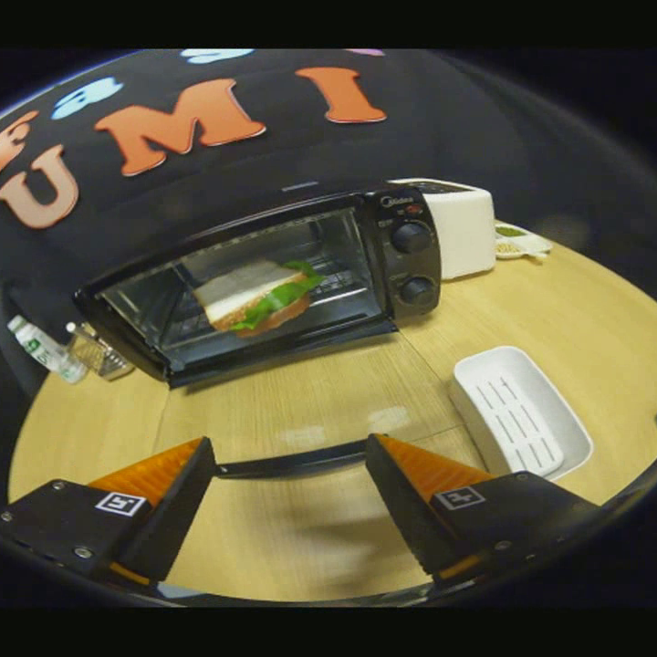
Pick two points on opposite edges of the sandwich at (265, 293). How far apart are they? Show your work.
Physical size ≈ 11.8 cm
Edge pixels: (207, 319), (316, 272)
Size in the image = √((316 − 207)² + (319 − 272)²) = 119 px
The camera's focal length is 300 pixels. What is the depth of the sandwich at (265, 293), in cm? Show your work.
Depth = focal length × physical size ÷ size in the image = 300 × 11.8 ÷ 119 = 29.7 cm
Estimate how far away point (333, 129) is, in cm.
52.8
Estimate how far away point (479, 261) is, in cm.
33.7
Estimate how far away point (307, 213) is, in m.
0.23
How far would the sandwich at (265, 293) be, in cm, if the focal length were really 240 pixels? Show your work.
Depth = focal length × physical size ÷ size in the image = 240 × 11.8 ÷ 119 = 23.8 cm
